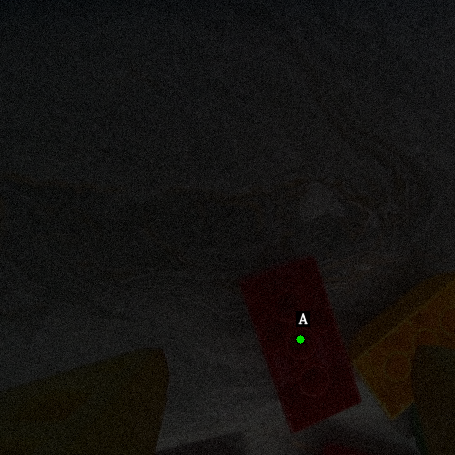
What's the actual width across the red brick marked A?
3.2 cm
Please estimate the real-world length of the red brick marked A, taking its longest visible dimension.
6.4 cm
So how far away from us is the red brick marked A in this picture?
15.3 cm
